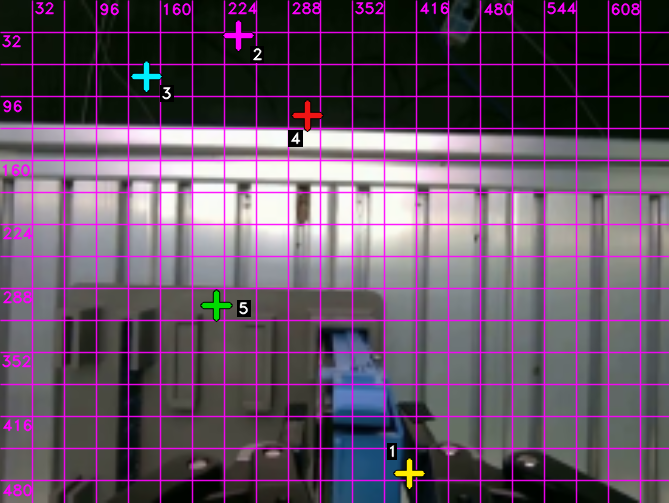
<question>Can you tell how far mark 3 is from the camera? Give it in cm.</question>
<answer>112.6</answer>
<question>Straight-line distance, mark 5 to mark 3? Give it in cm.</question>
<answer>107.3</answer>
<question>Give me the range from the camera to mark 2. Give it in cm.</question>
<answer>113.0</answer>
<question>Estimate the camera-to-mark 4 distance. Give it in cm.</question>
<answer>112.8</answer>
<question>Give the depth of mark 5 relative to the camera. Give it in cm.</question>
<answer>27.6</answer>
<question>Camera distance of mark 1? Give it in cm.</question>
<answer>12.6</answer>
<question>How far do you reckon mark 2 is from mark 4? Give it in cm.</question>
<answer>28.2</answer>
